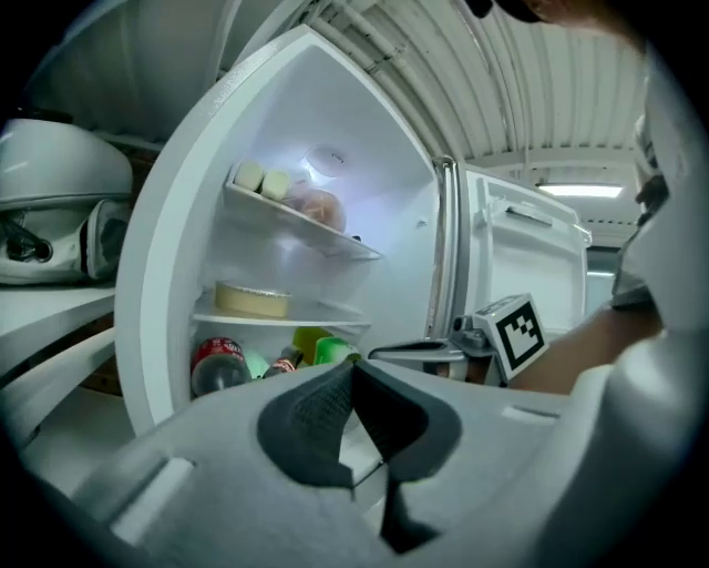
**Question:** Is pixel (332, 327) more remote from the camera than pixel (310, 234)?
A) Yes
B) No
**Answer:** A

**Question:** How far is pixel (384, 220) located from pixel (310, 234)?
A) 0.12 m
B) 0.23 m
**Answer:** B

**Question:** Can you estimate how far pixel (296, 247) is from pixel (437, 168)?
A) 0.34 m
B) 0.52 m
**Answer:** B

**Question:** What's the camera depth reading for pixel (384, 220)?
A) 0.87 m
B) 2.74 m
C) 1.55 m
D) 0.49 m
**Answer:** D

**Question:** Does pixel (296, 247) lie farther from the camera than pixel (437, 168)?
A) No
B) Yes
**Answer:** B

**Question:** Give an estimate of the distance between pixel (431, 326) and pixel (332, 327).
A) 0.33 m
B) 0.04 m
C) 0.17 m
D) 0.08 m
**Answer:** A

